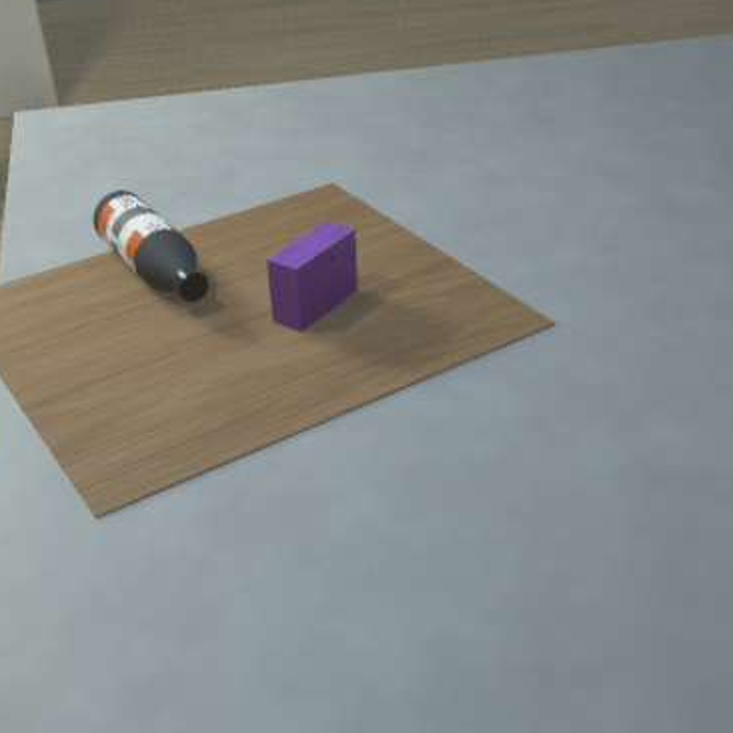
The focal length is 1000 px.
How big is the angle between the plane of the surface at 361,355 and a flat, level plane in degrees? Approx. 0°
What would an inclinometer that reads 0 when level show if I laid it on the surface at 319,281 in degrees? Approx. 90°
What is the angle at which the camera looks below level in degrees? Approx. 34°
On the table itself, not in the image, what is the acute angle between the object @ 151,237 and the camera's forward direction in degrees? Approx. 32°
